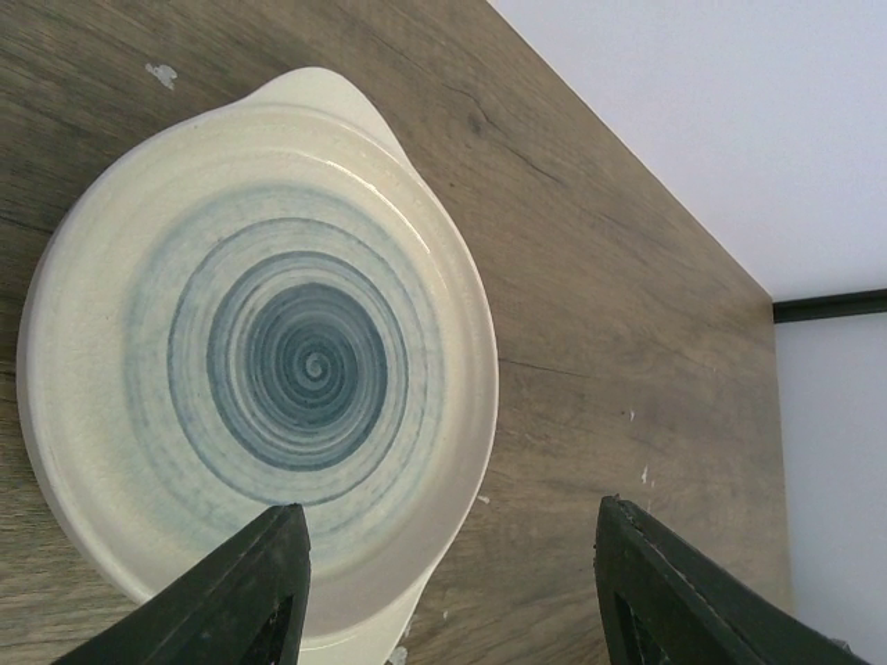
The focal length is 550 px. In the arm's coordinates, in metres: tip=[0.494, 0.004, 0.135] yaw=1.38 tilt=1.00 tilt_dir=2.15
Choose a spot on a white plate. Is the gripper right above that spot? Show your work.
White plate: at (257, 326)
Spot straight below the gripper: (190, 497)
Gap right in the picture ≈ 0.018 m
Gap up in the picture ≈ 0.056 m
Picture right, in the arm's axes = (cos(yaw), sin(yaw)) = (cos(1.38), sin(1.38)) = (0.190, 0.982)
Picture up, in the arm's axes = (-sin(yaw), cos(yaw)) = (-0.982, 0.190)
Move = gap right × picture right + gap up × picture up = 0.018 × (0.190, 0.982) + 0.056 × (-0.982, 0.190) = (-0.052, 0.028) m
New position = tip + move = (0.494, 0.004) + (-0.052, 0.028) = (0.442, 0.032) m
Distance to move = √((-0.052)² + 0.028²) = 0.059 m
Lined up (within 0.02 m)? 0.059 ≥ 0.02, so no
